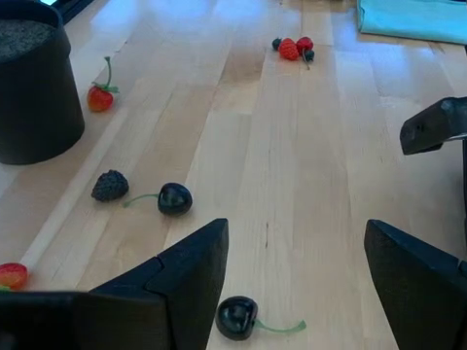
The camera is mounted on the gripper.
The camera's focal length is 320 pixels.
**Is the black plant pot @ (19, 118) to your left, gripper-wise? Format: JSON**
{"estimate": true}

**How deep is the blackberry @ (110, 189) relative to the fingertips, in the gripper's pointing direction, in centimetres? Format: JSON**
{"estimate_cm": 12.6}

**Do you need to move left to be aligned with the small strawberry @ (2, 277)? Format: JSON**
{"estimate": true}

